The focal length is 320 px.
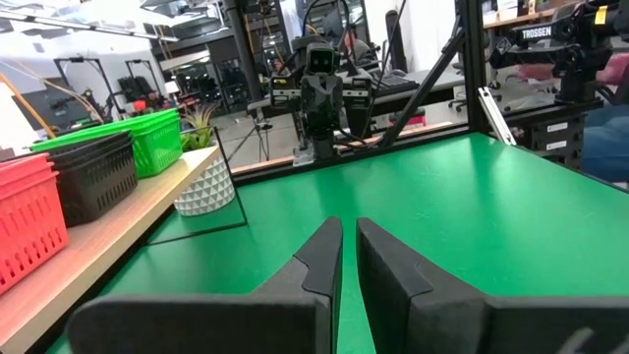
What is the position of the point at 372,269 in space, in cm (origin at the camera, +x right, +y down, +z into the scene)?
(1.4, 2.3, 8.1)

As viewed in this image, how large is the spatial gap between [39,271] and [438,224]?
0.41 metres

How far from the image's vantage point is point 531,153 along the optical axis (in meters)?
0.56

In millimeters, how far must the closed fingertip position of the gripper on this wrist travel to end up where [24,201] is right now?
232

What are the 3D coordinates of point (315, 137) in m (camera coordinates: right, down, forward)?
(-0.003, -0.102, 0.761)

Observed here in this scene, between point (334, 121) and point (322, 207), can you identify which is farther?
point (334, 121)

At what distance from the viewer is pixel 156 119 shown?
411mm

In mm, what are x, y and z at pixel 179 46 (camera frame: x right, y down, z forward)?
(-1918, -1852, 4399)

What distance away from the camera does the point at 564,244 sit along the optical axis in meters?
0.34

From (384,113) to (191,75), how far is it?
4.09m

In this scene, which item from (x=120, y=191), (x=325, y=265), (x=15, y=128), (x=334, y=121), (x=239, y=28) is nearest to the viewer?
(x=325, y=265)

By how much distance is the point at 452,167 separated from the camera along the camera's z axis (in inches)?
23.05

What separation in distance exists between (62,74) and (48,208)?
15.395 ft

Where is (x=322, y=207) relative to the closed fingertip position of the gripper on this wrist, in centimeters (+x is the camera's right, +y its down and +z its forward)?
(0.0, 3.0, 44.9)

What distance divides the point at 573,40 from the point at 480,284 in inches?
27.38

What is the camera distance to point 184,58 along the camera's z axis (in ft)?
14.52

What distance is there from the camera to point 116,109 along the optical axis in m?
4.01

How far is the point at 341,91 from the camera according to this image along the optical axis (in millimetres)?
597

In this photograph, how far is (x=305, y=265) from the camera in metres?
0.07

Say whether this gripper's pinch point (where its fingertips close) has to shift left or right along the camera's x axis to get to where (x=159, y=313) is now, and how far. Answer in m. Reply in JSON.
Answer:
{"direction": "left", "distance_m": 0.028}

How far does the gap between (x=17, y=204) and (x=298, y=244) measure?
317 millimetres

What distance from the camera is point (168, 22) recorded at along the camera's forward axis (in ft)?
14.20

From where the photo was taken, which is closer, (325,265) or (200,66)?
(325,265)

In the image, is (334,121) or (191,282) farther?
(334,121)

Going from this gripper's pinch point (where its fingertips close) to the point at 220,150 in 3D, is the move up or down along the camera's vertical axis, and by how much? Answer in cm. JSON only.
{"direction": "up", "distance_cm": 6.6}

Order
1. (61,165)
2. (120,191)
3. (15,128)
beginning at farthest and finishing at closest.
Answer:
(15,128) → (120,191) → (61,165)

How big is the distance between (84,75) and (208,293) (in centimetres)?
474.2
